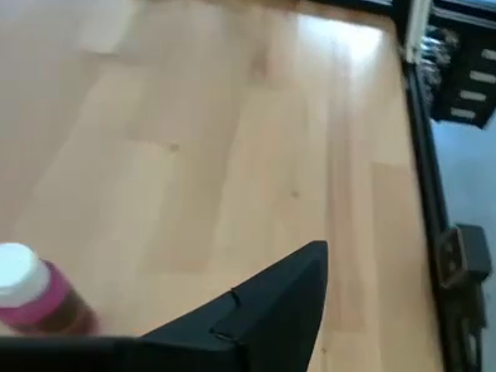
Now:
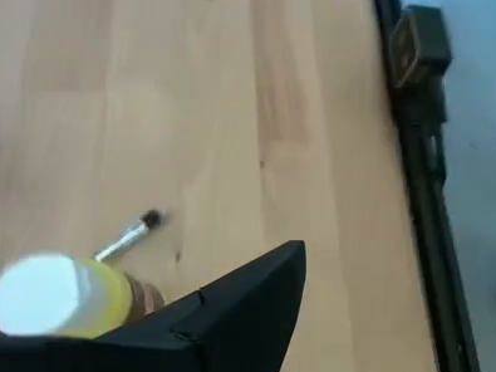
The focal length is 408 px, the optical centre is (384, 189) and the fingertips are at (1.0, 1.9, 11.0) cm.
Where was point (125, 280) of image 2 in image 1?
out of view
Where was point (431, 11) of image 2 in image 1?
[475, 230]
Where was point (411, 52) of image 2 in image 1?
[457, 261]
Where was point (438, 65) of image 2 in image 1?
[480, 276]
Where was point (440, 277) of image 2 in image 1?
out of view
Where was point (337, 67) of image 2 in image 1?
[391, 263]
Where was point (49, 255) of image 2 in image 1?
out of view
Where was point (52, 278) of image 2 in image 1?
out of view
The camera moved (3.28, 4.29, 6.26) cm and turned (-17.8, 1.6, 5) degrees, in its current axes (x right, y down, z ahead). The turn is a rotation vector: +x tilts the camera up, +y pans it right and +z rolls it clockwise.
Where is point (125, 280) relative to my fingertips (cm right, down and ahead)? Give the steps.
Match in image 1: out of view, so can't triangulate
Depth ≈ 17.0 cm
Right of the camera ≈ -10.9 cm
Down from the camera ≈ 3.9 cm
Offset = (right, down, depth) - fingertips = (-10.9, 3.9, 17.0) - (1.0, 1.9, 11.0) = (-11.9, 2.0, 6.0) cm
Would closing now pinch that exact spot? no
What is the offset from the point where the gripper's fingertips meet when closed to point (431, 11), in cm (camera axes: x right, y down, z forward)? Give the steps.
Match in image 1: (475, 230)
Lens distortion: small
With the camera's turn undone = (475, 230) rotated by (17.8, -1.6, -5) degrees = (462, 94)
Parallax in y = 94 - 11 = 83 px
Pixels from centre = 94 - 189 = -95 px
Depth = (focal length * move down - pixels from centre * move ahead) / parallax = (408 * 4.29 - (-95) * 6.26) / 83 = (1750.32 - (-594.7)) / 83 = 2345.02 / 83 = 28.3 cm
Right of the camera = (x - centre x) * depth / focal length = (431 - 384) * 28.3 / 408 = 3.3 cm
Down from the camera = (y - centre y) * depth / focal length = (11 - 189) * 28.3 / 408 = -12.3 cm
Offset = (right, down, depth) - fingertips = (3.3, -12.3, 28.3) - (1.0, 1.9, 11.0) = (2.3, -14.2, 17.3) cm
Would closing now pinch that exact spot? no
